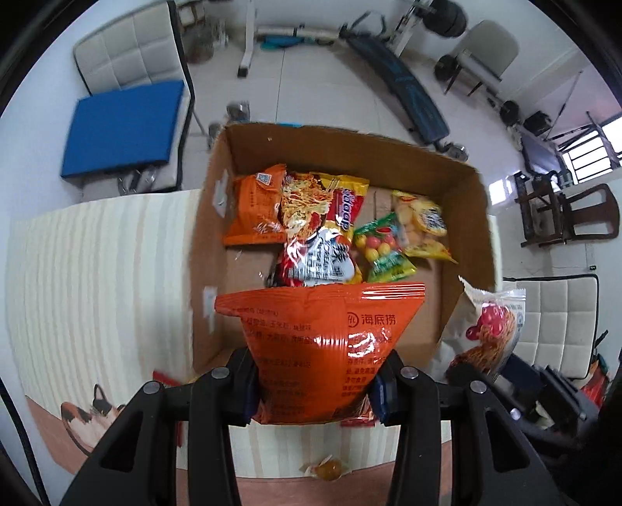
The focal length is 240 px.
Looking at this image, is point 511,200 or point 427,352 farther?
point 511,200

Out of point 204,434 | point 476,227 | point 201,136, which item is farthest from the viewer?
point 201,136

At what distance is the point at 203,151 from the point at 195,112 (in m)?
0.32

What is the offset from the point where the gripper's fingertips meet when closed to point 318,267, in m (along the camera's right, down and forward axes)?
(0.007, -0.031, 0.139)

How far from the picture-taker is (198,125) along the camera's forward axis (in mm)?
977

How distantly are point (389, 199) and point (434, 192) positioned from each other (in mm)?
81

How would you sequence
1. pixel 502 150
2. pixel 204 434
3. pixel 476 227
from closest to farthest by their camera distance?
pixel 204 434
pixel 476 227
pixel 502 150

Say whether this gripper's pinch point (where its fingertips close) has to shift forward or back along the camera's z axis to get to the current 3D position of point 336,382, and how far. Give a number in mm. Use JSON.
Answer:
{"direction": "back", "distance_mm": 55}

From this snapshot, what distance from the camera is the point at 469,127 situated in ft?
4.38

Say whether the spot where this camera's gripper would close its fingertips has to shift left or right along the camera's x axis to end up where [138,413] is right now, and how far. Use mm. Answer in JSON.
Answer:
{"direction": "left", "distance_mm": 53}

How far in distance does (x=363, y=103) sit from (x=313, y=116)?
0.35 metres

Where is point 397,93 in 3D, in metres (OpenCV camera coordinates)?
(0.486, -0.968, 1.042)

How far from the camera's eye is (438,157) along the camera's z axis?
0.24 meters

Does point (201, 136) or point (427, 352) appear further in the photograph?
point (201, 136)

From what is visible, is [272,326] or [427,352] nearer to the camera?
[272,326]

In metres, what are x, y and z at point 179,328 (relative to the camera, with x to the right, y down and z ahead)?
(-0.178, 0.086, 0.277)

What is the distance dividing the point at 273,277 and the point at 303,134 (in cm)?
16.3

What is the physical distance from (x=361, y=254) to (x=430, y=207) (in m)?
0.12

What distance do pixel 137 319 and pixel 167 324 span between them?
5.3 centimetres

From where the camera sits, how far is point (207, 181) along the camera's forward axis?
7.90 inches

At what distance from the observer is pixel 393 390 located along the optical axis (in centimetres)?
6.9

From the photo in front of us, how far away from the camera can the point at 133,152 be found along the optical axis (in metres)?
0.48

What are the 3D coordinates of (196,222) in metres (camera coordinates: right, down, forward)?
(-0.101, -0.037, 0.190)

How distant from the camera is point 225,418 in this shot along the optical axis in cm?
6.2

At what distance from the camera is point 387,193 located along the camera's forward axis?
12.99 inches

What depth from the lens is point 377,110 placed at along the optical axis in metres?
1.19

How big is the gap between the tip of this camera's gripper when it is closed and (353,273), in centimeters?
15.7
